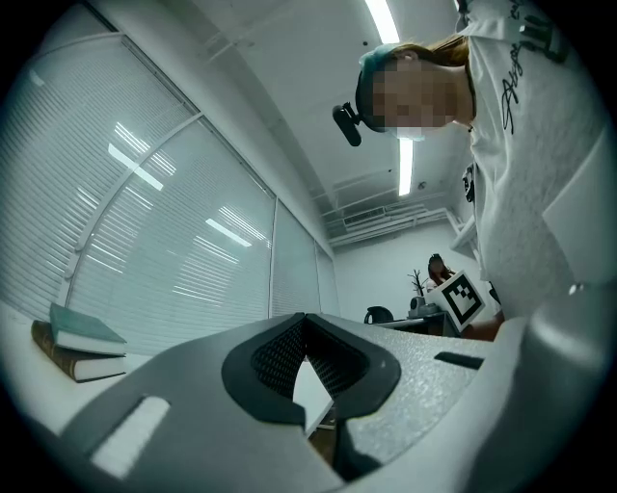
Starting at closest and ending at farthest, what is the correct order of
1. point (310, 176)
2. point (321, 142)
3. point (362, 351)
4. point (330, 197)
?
point (362, 351)
point (321, 142)
point (310, 176)
point (330, 197)

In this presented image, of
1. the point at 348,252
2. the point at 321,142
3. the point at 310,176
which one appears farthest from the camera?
the point at 348,252

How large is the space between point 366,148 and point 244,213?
7.489ft

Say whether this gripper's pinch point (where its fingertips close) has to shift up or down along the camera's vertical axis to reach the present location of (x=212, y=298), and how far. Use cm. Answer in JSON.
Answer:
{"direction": "down", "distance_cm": 25.8}

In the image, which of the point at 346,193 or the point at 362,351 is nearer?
the point at 362,351

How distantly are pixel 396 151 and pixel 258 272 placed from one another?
2.896 metres

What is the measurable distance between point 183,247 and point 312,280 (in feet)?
5.350

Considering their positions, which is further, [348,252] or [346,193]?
[348,252]

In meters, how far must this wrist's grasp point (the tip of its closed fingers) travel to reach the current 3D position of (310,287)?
1.824

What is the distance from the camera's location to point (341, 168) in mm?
2486

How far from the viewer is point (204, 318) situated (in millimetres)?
577

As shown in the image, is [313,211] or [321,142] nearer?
[321,142]

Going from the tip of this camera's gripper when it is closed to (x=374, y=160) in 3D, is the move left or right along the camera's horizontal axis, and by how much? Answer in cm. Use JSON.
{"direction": "right", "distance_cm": 122.8}

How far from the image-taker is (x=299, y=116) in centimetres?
168.4

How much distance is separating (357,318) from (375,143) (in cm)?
333.0

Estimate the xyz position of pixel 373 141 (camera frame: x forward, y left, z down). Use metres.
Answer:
(1.996, -1.106, -1.643)

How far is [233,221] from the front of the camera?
96.1cm

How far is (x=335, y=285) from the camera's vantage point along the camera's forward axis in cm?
306.4

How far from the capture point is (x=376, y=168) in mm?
2436

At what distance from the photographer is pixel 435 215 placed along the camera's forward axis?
267.2 cm

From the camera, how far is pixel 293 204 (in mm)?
2048

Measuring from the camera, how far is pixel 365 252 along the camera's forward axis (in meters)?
3.382

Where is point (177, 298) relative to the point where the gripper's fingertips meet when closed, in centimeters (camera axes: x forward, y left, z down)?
(38.1, 58.6, 21.4)

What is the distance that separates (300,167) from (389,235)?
2650 mm

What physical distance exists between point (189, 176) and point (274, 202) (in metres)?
0.972

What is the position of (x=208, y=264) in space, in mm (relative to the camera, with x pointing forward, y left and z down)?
(699, 540, 136)

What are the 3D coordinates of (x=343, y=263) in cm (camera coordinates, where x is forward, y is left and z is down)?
(348.8, -91.2, 58.8)
